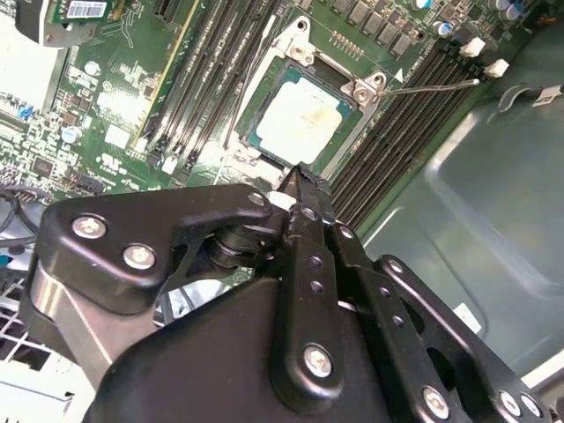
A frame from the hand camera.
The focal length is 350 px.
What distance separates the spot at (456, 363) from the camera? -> About 99 mm
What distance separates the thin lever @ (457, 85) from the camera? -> About 213 mm
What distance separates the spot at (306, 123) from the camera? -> About 217 mm
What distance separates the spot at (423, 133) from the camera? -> About 229 mm
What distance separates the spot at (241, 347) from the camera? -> About 68 mm
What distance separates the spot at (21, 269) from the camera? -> About 268 mm
